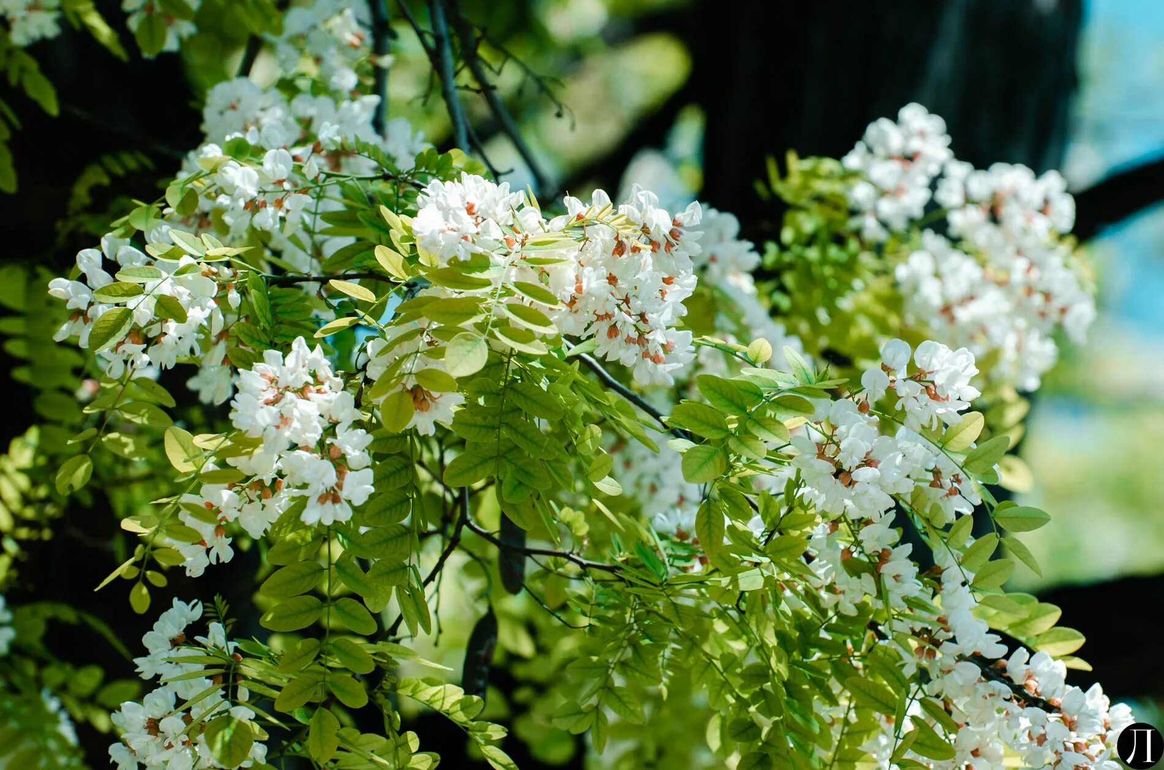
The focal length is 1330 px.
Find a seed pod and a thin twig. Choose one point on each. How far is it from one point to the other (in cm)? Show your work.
Seed pod: at (479, 655), depth ≈ 79.5 cm
Thin twig: at (540, 550), depth ≈ 72.7 cm
Offset across the image ≈ 8.1 cm
Depth offset = 79.5 - 72.7 = 6.8 cm
Straight-line distance = sqrt(offset across the image^2 + depth offset^2) = sqrt(8.1^2 + 6.8^2) = 10.6 cm
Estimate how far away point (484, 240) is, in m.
0.630
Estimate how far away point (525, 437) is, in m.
0.636
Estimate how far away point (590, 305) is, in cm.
66.3
